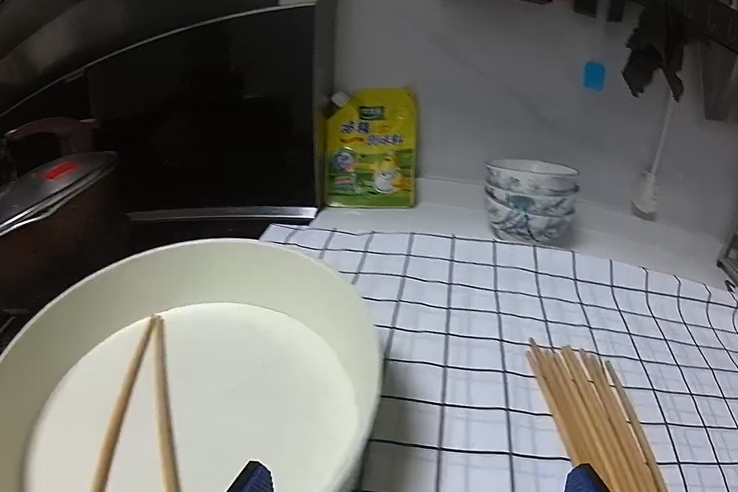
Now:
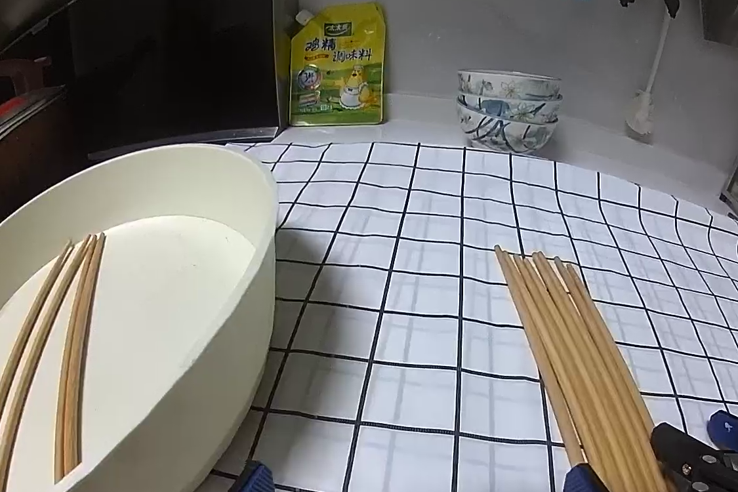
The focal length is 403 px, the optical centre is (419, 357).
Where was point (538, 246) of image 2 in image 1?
[564, 339]
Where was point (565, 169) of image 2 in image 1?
[582, 259]
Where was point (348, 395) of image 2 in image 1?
[425, 478]
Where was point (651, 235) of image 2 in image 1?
[657, 317]
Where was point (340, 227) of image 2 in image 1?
[395, 323]
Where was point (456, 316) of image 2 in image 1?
[504, 408]
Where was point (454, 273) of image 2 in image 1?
[498, 368]
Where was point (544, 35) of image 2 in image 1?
[561, 123]
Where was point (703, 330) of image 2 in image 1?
[701, 402]
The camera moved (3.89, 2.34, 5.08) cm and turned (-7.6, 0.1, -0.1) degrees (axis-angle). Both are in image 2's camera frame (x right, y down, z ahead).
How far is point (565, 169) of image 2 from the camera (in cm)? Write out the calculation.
Same point in image 1: (582, 259)
Lens distortion: too large to triangulate
Depth by eye: about 36.1 cm
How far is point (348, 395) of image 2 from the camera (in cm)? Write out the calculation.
Same point in image 1: (425, 478)
Lens distortion: small
With the camera's turn undone = (425, 478) rotated by (7.6, -0.1, 0.1) degrees = (424, 422)
Parallax in x = 424 - 348 = 76 px
Pixels from centre = 424 - 419 = 5 px
Depth = (focal length * move right - pixels from centre * move ahead) / parallax = (403 * 3.89 - 5 * 5.08) / 76 = (1567.67 - 25.4) / 76 = 1542.27 / 76 = 20.3 cm
